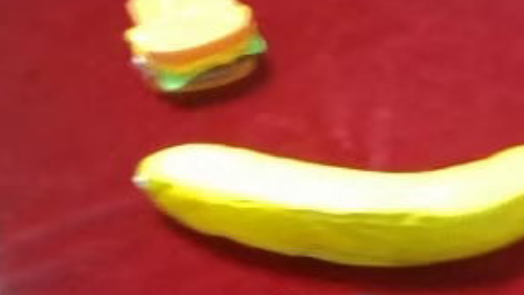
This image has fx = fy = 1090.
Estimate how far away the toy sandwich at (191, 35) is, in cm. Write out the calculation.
Physical size ≈ 6.0 cm
Endpoints: (132, 51), (254, 20)
Size in pixels = √((254 - 132)² + (51 - 20)²) = 126 px
Distance = focal length · physical size / size in pixels = 1090 · 6.0 / 126 = 51.9 cm
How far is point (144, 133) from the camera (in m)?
0.530
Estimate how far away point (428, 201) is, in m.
0.449
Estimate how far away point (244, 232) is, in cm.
47.0
